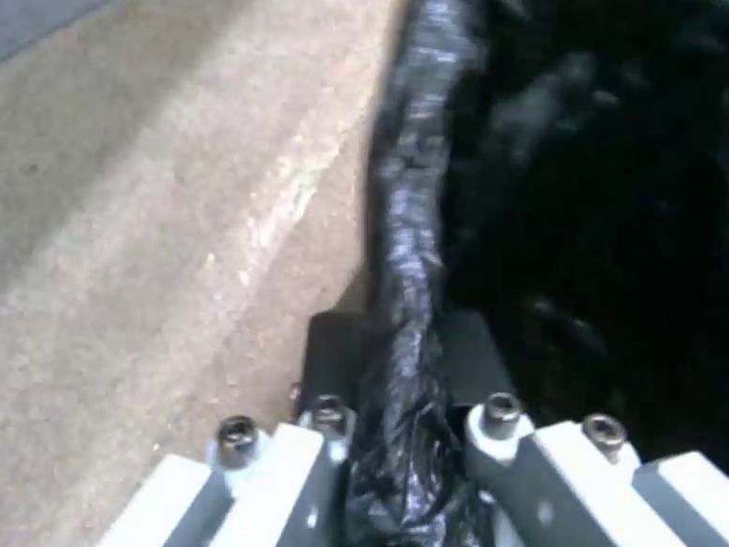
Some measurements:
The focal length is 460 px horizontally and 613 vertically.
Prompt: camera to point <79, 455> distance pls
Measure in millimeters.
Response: 249 mm

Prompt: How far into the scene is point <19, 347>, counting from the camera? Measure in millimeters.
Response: 261 mm

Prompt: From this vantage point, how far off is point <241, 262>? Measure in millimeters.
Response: 318 mm

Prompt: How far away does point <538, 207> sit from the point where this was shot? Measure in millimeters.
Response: 187 mm

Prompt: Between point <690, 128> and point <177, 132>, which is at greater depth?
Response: point <177, 132>

